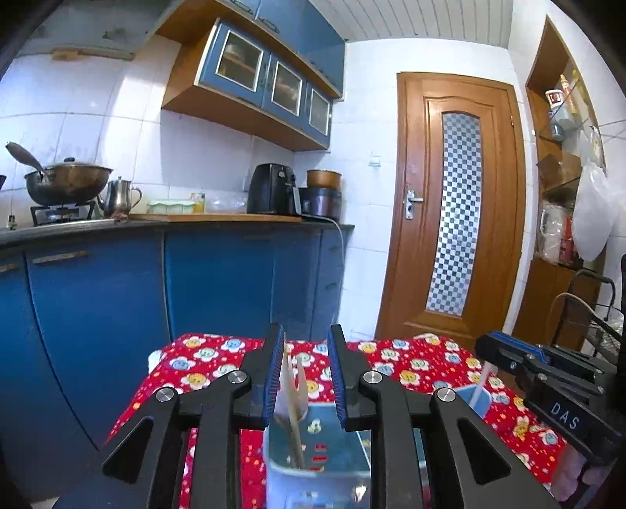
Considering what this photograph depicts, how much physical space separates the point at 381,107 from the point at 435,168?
1.865ft

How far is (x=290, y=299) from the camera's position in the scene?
1.128 meters

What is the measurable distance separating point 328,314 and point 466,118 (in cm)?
160.3

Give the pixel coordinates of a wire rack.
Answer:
(587, 313)

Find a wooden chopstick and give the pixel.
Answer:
(292, 407)

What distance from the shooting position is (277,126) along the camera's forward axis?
1170mm

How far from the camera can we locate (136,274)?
483 mm

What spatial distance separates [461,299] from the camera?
4.202 feet

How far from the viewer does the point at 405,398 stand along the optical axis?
0.219 feet

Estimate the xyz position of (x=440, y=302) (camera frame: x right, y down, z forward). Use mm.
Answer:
(834, 213, 1350)

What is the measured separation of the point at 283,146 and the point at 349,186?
0.565m

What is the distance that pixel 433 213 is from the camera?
4.241 ft

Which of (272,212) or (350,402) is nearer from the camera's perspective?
(350,402)

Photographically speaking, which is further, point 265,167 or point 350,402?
point 265,167

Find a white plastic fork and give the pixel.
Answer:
(303, 380)

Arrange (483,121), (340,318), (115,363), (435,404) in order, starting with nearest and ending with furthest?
(435,404)
(115,363)
(483,121)
(340,318)

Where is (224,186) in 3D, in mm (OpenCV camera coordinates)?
(-470, -463, 1256)

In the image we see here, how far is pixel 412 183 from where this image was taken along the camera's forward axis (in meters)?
1.325

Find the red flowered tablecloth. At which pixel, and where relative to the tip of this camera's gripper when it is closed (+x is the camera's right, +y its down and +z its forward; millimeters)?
[411,364], offset (182, 135, 244)

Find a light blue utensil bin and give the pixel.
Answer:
(313, 450)

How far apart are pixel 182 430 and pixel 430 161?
1.594 meters

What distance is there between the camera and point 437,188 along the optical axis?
1.258 meters
